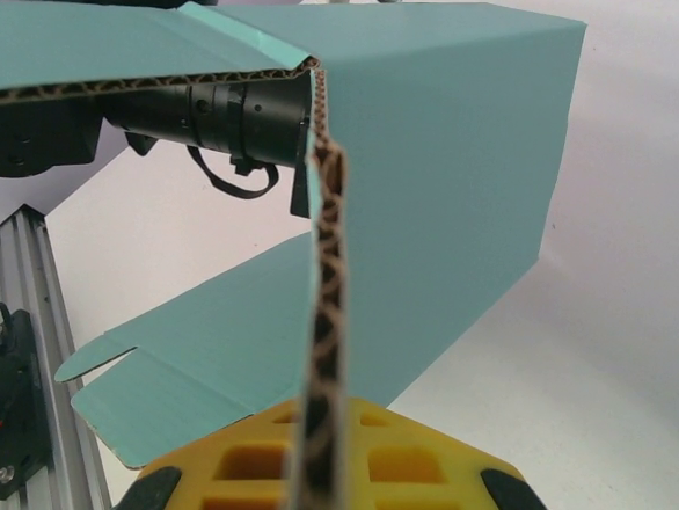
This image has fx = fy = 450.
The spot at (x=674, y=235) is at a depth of 275 millimetres.
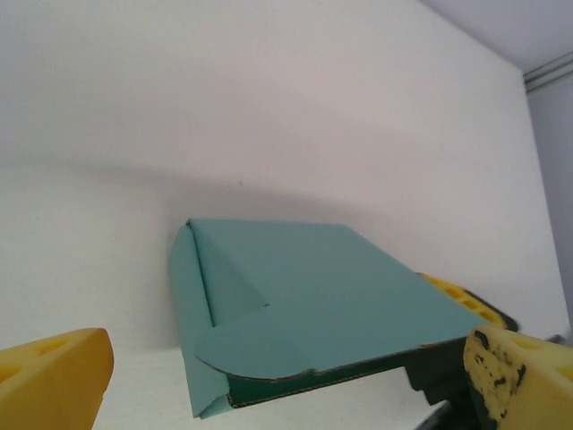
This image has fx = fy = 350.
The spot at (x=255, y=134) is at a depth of 306 millimetres.
